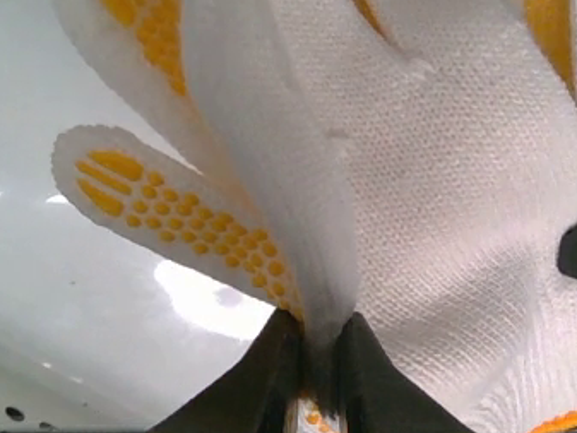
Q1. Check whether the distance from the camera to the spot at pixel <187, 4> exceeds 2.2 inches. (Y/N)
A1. Y

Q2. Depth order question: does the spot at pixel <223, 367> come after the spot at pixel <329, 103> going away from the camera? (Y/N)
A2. Y

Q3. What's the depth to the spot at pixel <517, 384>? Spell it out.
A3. seven inches

